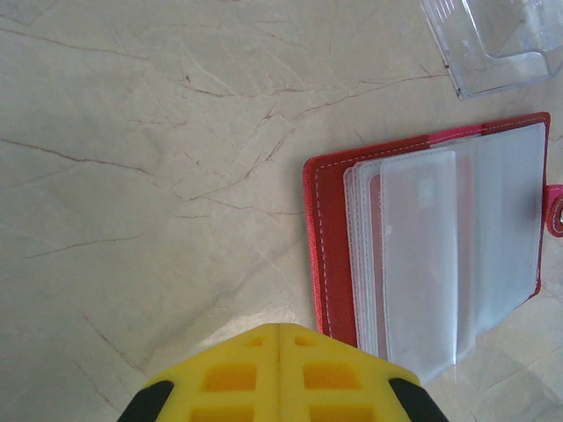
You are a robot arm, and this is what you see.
(1) Relative to the camera, is point [440, 390] farther off than point [173, 274]?
Solution: yep
(2) depth check: point [326, 263] beyond point [133, 316]?
Solution: yep
(3) Tell me the distance from the camera to point [537, 79].
Solution: Somewhere near 18.1 centimeters.
